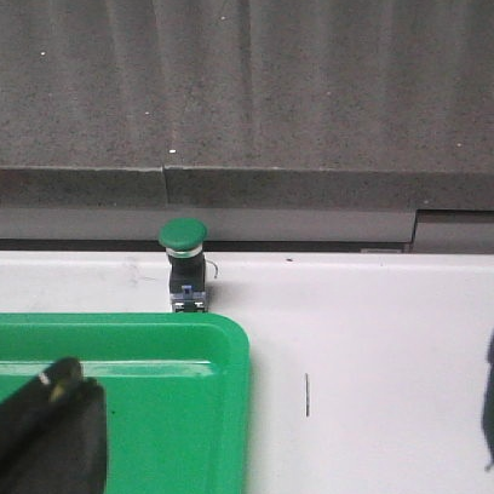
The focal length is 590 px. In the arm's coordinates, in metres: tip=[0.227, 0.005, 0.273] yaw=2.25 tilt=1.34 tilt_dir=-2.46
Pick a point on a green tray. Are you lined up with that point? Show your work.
Green tray: at (172, 371)
Where the gripper would land if lowered vertically: below the image
Offset right in the image ≈ -0.092 m
Offset up in the image ≈ 0.238 m
Image right, in the arm's axes = (cos(yaw), sin(yaw)) = (cos(2.25), sin(2.25)) = (-0.628, 0.778)
Image up, in the arm's axes = (-sin(yaw), cos(yaw)) = (-0.778, -0.628)
Move = offset right × image right + offset up × image up = -0.092 × (-0.628, 0.778) + 0.238 × (-0.778, -0.628) = (-0.127, -0.221) m
New position = tip + move = (0.227, 0.005) + (-0.127, -0.221) = (0.100, -0.216) m
Length of the move = √((-0.127)² + (-0.221)²) = 0.255 m
Lined up (within 0.02 m)? 0.255 ≥ 0.02, so no
